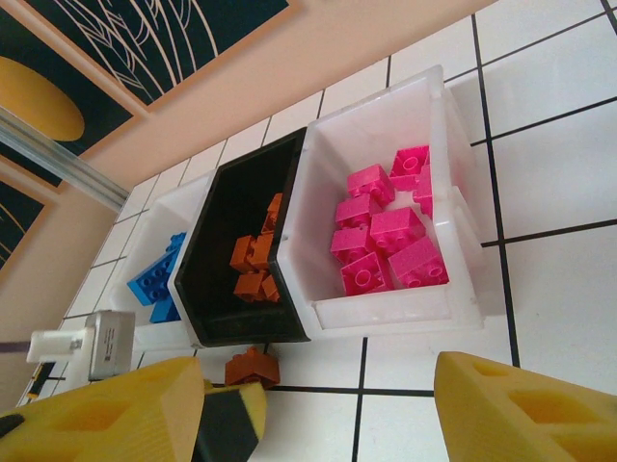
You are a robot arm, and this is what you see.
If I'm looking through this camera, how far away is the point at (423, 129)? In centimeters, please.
30.9 centimeters.
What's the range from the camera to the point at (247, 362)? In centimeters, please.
29.8 centimeters.
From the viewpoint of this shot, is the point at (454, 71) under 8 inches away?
No.
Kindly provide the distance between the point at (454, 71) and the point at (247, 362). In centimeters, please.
34.1 centimeters.
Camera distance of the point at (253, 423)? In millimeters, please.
242 millimeters.
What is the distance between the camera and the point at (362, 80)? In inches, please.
18.9 inches.
